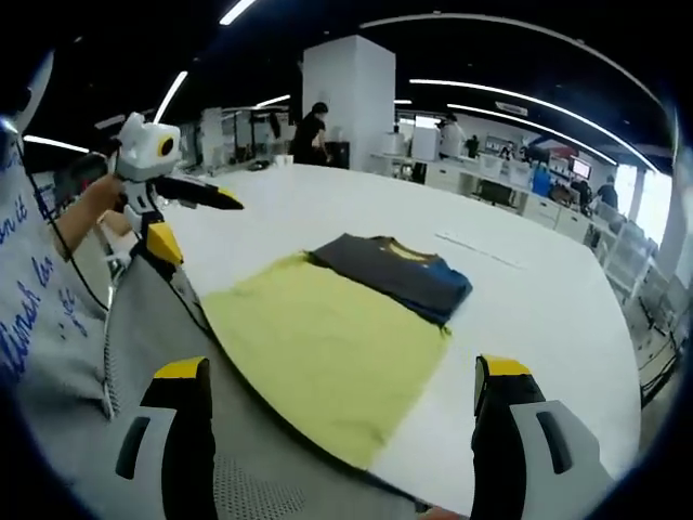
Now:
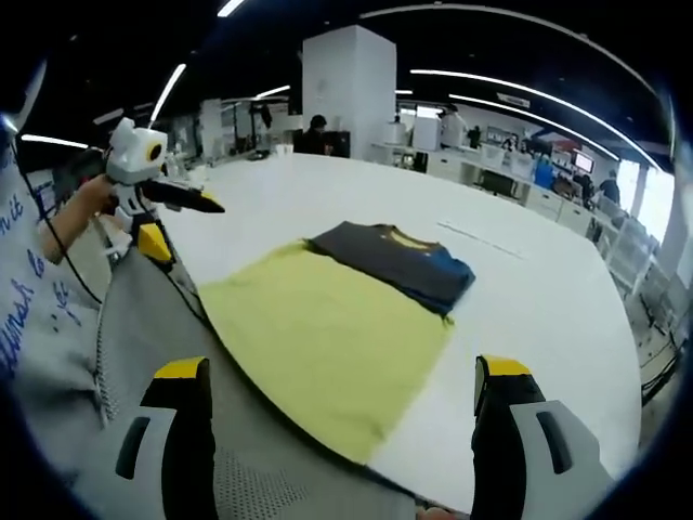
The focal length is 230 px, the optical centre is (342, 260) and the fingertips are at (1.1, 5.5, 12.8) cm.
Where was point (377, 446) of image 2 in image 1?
[378, 451]
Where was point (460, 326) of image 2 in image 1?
[457, 336]
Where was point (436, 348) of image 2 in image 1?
[434, 358]
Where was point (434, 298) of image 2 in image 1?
[431, 309]
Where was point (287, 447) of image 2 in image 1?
[288, 452]
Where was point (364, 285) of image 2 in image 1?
[363, 297]
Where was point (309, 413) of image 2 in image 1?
[309, 419]
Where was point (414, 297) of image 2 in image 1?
[412, 308]
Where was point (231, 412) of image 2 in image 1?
[231, 416]
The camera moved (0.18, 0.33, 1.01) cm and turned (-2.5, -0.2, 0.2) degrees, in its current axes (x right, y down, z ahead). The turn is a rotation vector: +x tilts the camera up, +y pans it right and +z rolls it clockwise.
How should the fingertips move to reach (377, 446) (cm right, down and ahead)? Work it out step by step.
Same point in image 1: (378, 451)
Lens distortion: too large to triangulate
Depth by eye ≈ 17.2 cm
Right of the camera ≈ 3.5 cm
Down from the camera ≈ 18.7 cm
From the fingertips = (right, down, depth) - fingertips = (3.5, 18.7, 17.2) - (1.1, 5.5, 12.8) = (2.4, 13.2, 4.4) cm
Between the fingers? no
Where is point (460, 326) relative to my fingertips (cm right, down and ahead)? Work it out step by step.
Same point in image 1: (457, 336)
Lens distortion: too large to triangulate
Depth by eye ≈ 30.4 cm
Right of the camera ≈ 17.9 cm
Down from the camera ≈ 10.0 cm
From the fingertips = (right, down, depth) - fingertips = (17.9, 10.0, 30.4) - (1.1, 5.5, 12.8) = (16.8, 4.5, 17.6) cm
Between the fingers? no
